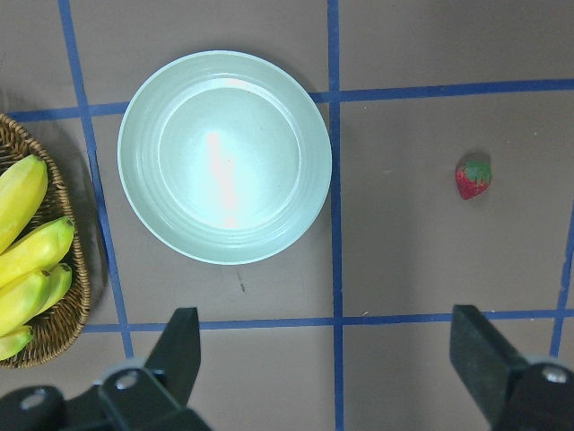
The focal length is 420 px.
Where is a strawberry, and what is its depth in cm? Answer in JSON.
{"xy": [473, 175], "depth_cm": 38.0}
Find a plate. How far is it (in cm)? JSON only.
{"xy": [224, 147], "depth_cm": 39.6}
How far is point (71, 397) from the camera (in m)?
0.484
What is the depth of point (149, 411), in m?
0.083
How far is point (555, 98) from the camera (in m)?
0.384
